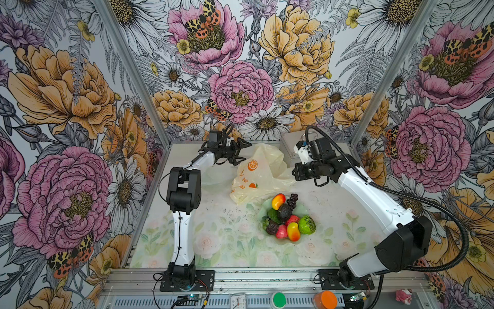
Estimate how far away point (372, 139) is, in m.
1.11
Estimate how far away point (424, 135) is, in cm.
77.6
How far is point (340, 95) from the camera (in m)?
1.05
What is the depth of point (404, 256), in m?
0.42
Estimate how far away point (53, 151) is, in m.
0.56
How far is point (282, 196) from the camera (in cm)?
90.0
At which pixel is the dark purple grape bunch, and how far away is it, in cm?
(291, 202), 90.5 cm
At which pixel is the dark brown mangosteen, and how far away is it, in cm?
(272, 228), 80.8 cm
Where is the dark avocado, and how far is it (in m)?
(285, 211), 0.830 m
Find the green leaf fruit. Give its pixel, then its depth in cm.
(273, 214), 86.4 cm
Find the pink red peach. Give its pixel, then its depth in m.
(281, 233), 0.815 m
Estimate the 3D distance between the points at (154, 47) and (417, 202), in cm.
129.7
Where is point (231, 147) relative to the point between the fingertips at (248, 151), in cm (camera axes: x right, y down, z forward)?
-7.6, -1.8, -6.8
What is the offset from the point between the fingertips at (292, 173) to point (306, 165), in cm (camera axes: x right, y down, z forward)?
2.8, -3.6, -11.6
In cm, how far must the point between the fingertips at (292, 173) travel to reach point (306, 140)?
16.7
